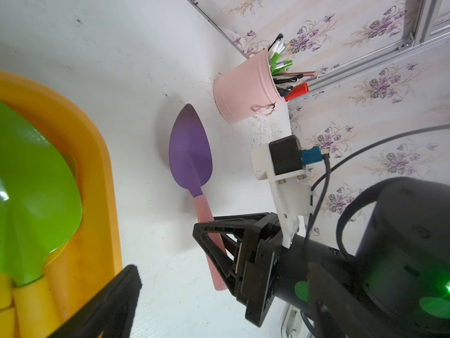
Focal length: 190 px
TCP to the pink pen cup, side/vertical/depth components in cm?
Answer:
3.3 centimetres to the right, 4.3 centimetres up and 28.4 centimetres forward in the hand's frame.
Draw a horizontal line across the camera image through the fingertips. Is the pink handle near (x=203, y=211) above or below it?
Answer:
The pink handle near (x=203, y=211) appears above the fingertips in the camera image.
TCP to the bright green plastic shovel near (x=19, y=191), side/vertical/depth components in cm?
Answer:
13.8 centimetres to the left, 1.8 centimetres up and 4.2 centimetres forward in the hand's frame.
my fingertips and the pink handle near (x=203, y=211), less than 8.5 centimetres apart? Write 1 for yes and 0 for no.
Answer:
0
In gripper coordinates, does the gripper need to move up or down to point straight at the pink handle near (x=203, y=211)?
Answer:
In the gripper's own frame, pointing straight at the pink handle near (x=203, y=211) requires the gripper to move down.
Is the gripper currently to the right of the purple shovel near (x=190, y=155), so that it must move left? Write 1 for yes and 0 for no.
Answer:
1
